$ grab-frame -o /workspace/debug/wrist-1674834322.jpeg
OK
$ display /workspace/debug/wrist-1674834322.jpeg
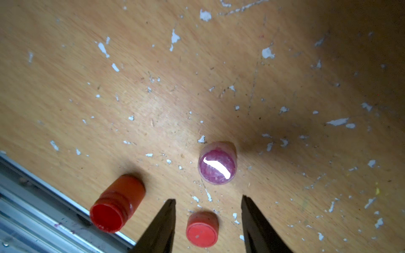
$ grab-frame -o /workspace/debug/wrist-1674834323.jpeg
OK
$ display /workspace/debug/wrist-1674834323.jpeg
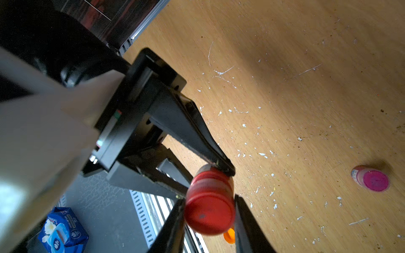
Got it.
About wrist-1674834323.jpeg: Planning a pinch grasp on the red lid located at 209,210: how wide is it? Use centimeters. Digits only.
2.9
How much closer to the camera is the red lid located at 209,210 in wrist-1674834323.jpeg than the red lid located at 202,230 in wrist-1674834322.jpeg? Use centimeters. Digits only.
5.8
